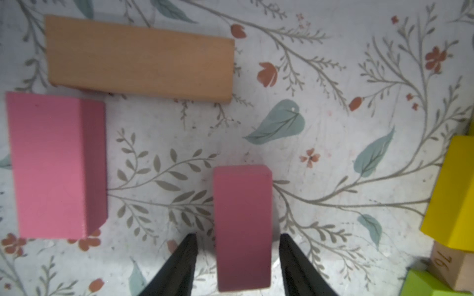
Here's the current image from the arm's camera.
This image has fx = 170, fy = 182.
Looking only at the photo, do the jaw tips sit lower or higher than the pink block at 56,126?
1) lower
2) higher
1

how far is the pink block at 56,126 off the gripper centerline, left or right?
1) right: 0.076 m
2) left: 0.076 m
2

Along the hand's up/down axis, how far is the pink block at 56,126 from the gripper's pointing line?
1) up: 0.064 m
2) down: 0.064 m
1

